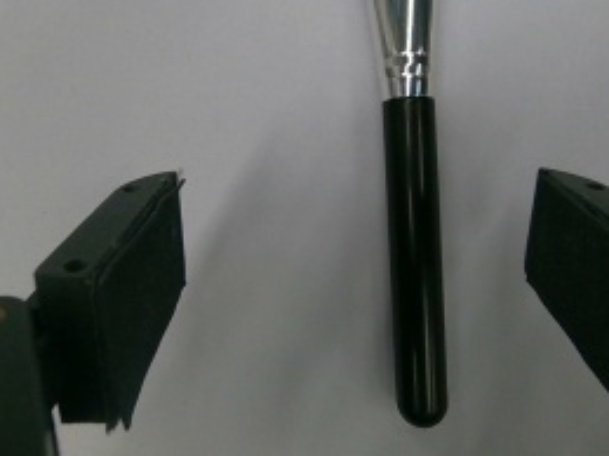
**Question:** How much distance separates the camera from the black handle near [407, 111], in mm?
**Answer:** ~114 mm.

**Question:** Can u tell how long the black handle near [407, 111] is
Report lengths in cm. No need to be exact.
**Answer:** ~7 cm.

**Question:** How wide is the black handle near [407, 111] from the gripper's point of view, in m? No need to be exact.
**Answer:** ~0.01 m.

